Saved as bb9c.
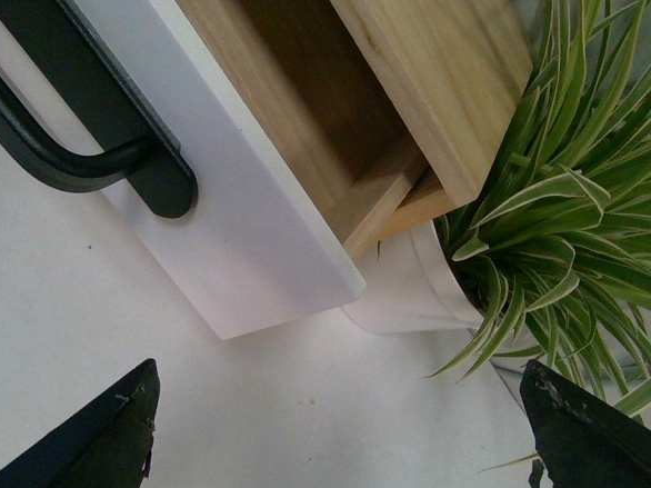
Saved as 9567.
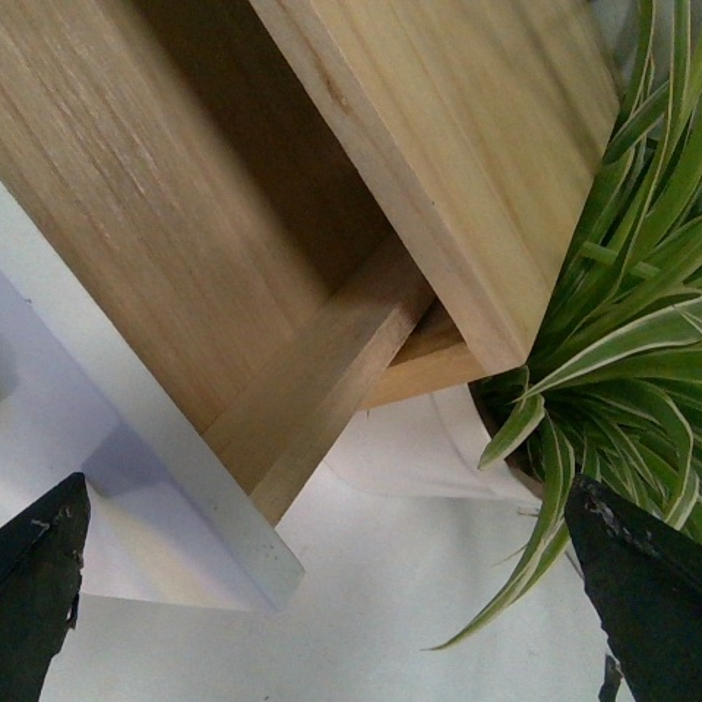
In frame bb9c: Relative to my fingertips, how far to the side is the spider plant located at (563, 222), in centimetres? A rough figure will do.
right 16

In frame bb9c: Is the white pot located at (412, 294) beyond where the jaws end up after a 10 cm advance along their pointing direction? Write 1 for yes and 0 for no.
1

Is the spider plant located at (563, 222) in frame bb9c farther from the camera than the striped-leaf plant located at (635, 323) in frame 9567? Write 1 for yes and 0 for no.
1

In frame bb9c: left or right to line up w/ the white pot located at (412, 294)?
right

